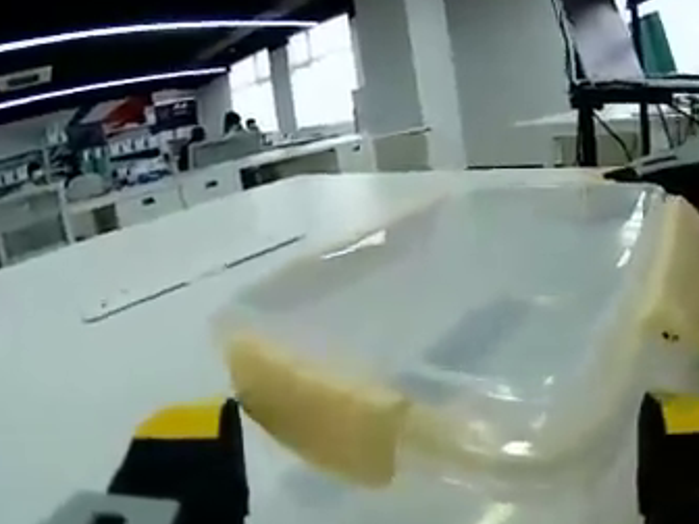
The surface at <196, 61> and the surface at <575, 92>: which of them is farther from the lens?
The surface at <196, 61>.

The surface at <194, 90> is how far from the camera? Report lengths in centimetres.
596.1 cm.

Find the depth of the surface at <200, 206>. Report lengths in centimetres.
101.3 cm.

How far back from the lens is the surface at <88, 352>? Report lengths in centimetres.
32.4 cm.

